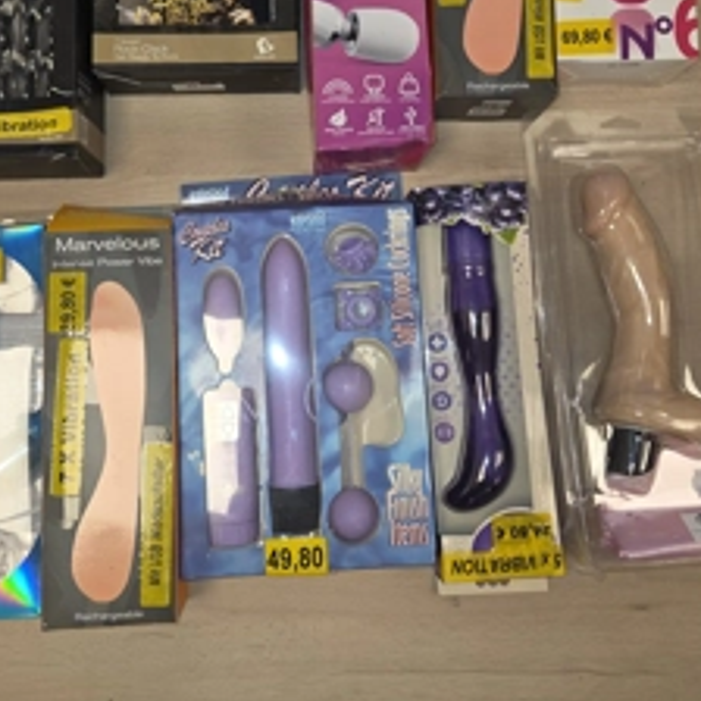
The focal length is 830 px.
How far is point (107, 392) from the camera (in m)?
0.542
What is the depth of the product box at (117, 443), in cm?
57.6
